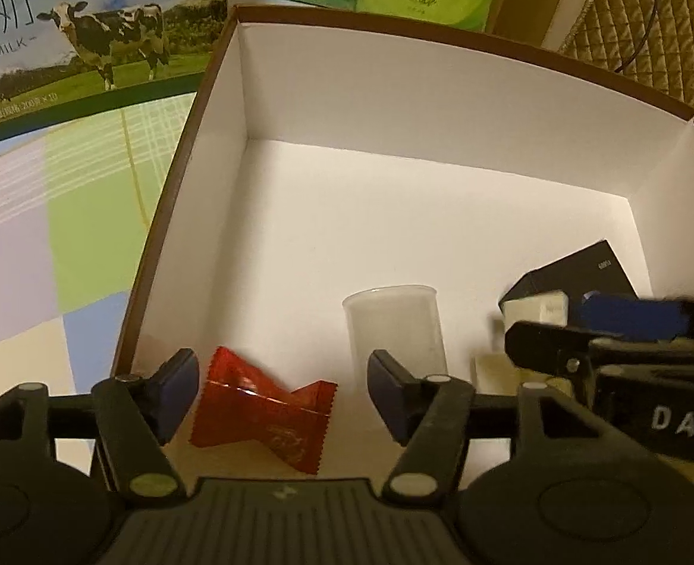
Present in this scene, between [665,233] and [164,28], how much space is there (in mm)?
420

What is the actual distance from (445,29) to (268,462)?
260mm

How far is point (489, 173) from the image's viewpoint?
32.8cm

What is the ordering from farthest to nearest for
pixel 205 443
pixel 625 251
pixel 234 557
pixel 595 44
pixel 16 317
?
pixel 595 44, pixel 625 251, pixel 16 317, pixel 205 443, pixel 234 557

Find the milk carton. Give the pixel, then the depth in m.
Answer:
(41, 3), 0.202 m

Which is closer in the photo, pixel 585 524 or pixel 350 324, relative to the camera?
pixel 585 524

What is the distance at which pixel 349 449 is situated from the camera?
23.3cm

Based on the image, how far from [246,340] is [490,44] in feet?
0.75

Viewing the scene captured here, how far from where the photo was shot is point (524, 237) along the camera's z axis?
0.31 metres

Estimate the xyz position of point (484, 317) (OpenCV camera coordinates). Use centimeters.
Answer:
(8.9, 2.3, 27.8)

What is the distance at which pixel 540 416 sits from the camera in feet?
0.27

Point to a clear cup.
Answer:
(395, 334)

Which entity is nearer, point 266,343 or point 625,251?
point 266,343

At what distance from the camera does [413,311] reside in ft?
0.88

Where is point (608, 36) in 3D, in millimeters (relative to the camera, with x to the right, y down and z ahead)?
(468, -403, 580)

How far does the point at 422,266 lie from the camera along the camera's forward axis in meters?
0.29

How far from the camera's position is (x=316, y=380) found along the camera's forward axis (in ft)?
0.81

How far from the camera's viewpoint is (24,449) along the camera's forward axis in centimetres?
5.7

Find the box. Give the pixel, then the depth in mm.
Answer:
[445, 182], 319 mm

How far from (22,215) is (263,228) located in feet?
0.61

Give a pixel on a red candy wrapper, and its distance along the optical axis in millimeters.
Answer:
(264,411), 206 millimeters
